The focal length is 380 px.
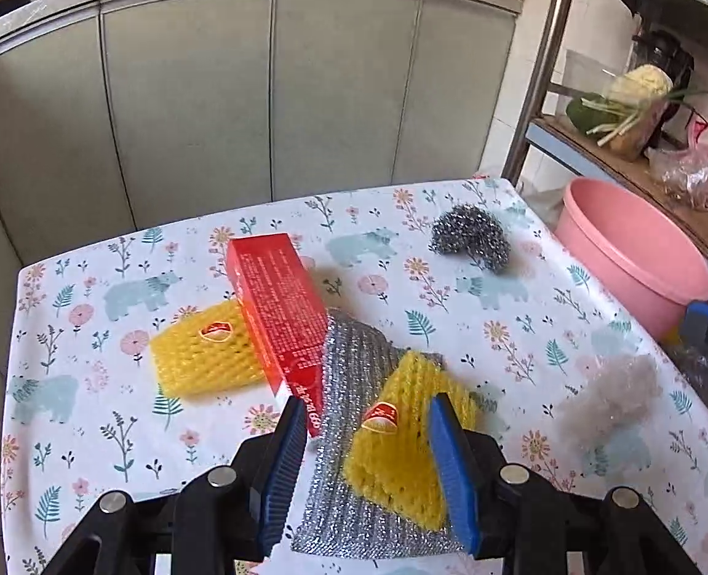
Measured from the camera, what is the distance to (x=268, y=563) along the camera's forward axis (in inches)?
5.63

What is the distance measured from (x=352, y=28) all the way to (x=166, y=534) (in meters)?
1.028

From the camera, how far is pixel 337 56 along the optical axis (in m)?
0.847

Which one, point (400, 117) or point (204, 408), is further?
point (400, 117)

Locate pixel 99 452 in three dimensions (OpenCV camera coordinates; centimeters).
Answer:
(-15.0, 9.2, 16.9)

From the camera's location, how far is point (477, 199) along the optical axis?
0.390 meters

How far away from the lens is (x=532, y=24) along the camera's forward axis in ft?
2.918

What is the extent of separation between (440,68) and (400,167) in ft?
1.160

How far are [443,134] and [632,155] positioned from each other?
712mm

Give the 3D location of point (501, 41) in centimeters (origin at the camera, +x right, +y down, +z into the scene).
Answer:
(45.7, -80.2, 96.9)

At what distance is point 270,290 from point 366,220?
151 millimetres

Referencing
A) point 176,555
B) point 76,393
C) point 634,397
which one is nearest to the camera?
point 176,555

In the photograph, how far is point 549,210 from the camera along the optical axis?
2.203 feet

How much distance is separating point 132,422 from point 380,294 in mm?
192

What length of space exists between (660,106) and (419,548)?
0.756 m

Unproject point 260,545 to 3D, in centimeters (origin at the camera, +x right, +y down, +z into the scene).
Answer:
(-2.0, 5.2, 6.2)

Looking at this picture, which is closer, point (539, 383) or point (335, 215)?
point (539, 383)

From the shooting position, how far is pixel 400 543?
14.3 centimetres

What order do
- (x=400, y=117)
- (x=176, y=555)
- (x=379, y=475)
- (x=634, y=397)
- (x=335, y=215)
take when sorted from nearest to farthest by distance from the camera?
(x=176, y=555)
(x=379, y=475)
(x=634, y=397)
(x=335, y=215)
(x=400, y=117)

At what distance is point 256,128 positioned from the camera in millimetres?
894

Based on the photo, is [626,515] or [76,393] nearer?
[626,515]

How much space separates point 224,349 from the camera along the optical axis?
207 millimetres

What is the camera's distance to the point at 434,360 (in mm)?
242
